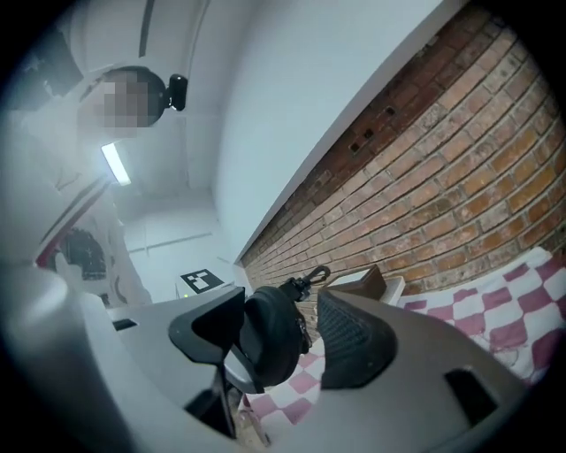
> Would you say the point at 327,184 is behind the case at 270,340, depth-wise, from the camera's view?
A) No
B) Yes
B)
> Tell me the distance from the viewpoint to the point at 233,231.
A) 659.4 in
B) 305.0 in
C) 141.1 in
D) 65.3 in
D)
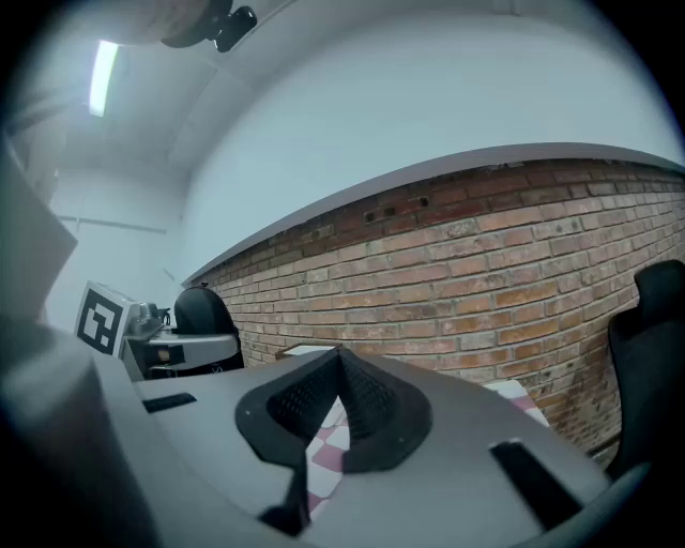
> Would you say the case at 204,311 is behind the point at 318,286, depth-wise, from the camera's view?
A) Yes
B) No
B)
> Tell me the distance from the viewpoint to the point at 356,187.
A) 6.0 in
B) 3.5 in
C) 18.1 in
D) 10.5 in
C)
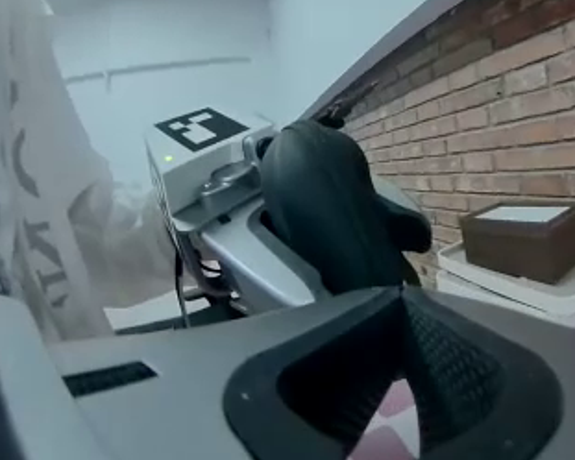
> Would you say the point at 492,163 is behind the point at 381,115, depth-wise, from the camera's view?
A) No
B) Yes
A)
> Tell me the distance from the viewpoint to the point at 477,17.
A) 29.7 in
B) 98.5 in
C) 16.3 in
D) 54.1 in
C)
